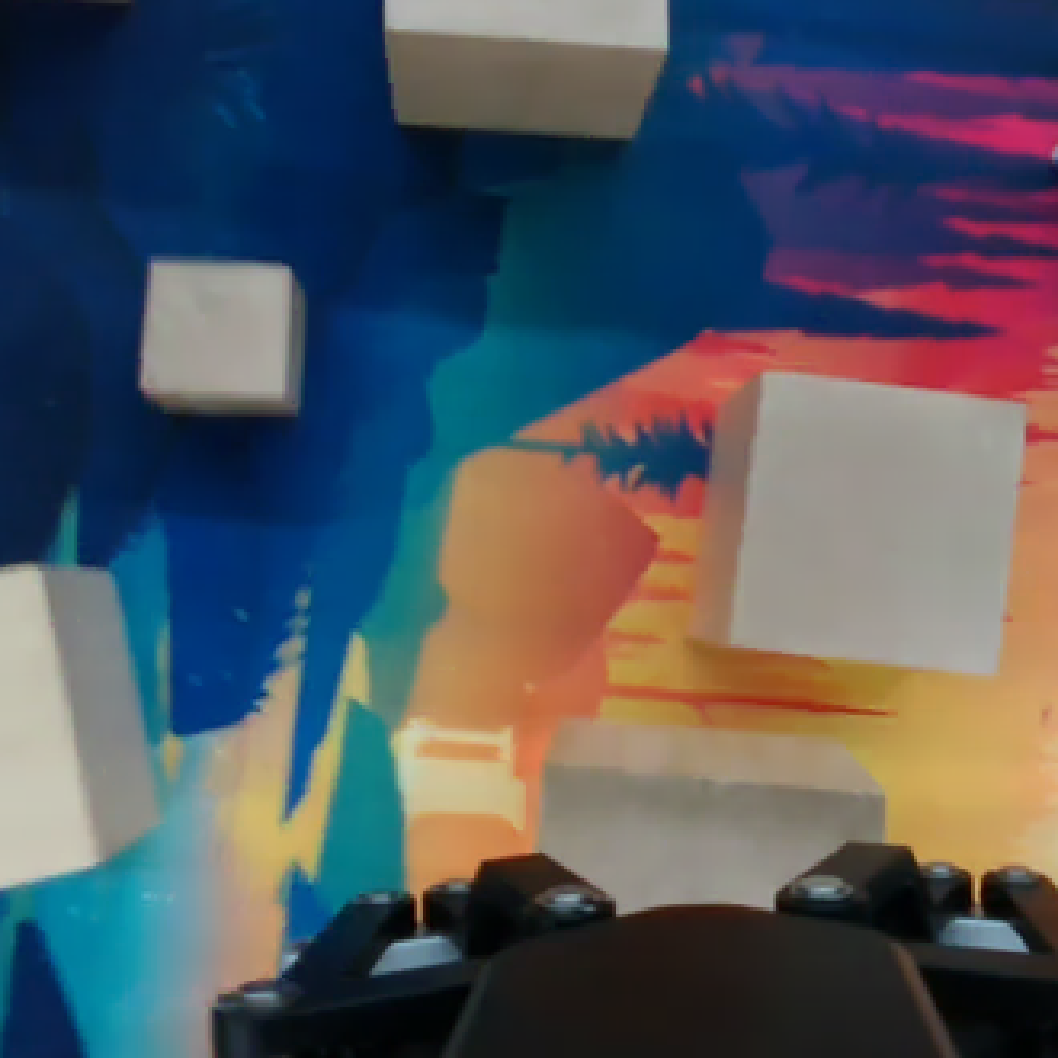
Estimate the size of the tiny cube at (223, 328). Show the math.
Real size ≈ 3.2 cm
Edge pixels: (220, 411), (226, 264)
Size in pixels = √((226 - 220)² + (411 - 264)²) = 147 px
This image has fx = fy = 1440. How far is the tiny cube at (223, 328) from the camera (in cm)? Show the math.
Distance from the camera = focal length × real size / size in pixels = 1440 × 3.2 / 147 = 31.3 cm
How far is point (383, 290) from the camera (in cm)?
35.2
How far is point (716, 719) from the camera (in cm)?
35.7
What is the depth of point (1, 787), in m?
0.275
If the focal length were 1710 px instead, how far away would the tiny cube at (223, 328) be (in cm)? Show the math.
Distance from the camera = focal length × real size / size in pixels = 1710 × 3.2 / 147 = 37.2 cm
